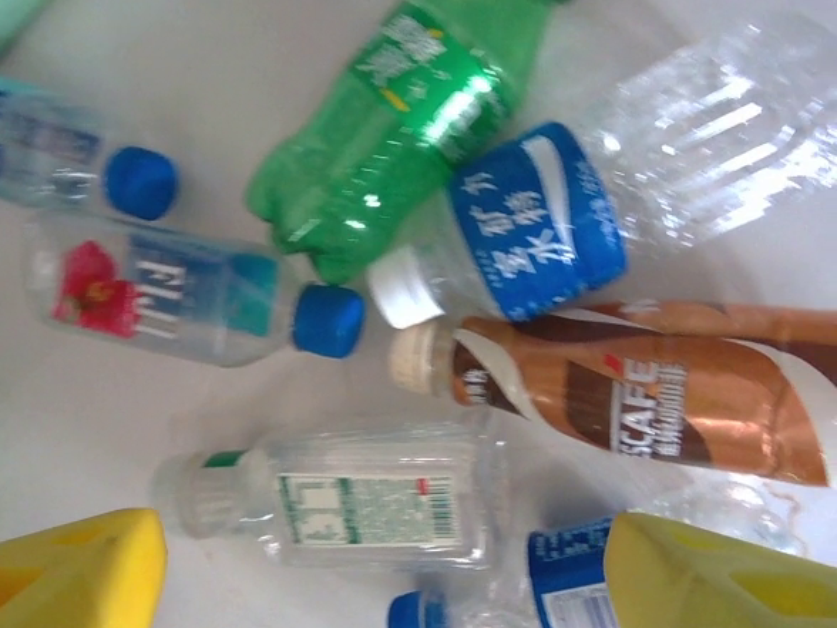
> To point the jaws dead-on at the large green bottle at pixel column 420, row 100, how much should they move horizontally and vertically in the gripper frame in mm? A rough figure will do.
12 to the right, then 59 up
> Is the blue-capped bottle at pixel column 180, row 295 to your left, gripper-wise? Return a boolean.
true
> what's the side-to-side gap from the fingers to the green-and-white label at pixel column 332, row 510
Give it in mm. A rough figure will do.
20 to the left
> The large green bottle at pixel column 420, row 100 — how far ahead of the fingertips along the approach axis in mm? A rough figure will do.
140
> What is the distance between the camera and the green-and-white label at pixel column 332, row 510 in mm? A rough figure will do.
212
> Give me the range from the camera to the blue-capped bottle at pixel column 180, row 295. Give it in mm. A rough figure will do.
234
